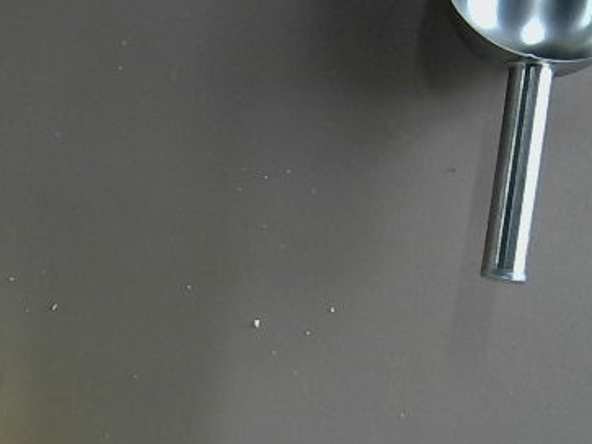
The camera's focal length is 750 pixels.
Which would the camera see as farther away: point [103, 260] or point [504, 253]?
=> point [103, 260]
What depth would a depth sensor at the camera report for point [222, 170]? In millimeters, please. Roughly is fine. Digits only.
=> 369
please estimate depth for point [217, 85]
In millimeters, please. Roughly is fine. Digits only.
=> 369
